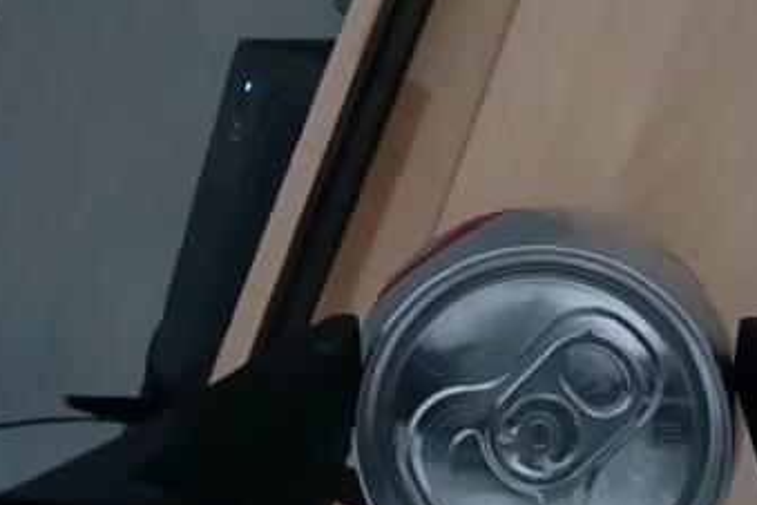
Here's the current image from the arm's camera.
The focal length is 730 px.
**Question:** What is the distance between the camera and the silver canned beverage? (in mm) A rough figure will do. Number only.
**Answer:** 101

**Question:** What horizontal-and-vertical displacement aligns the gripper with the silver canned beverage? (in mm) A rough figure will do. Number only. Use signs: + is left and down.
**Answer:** 3, 3

